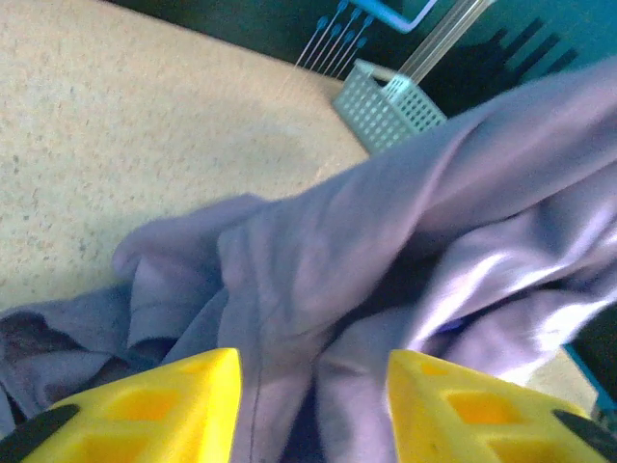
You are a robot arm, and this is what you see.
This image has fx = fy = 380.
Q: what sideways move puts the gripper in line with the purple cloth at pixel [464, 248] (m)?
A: Best guess: 0.044 m to the right.
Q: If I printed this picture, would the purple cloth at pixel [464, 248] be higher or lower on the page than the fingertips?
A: In the picture, the purple cloth at pixel [464, 248] appears higher than the fingertips.
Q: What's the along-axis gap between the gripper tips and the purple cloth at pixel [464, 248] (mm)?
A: Looks like 29 mm.
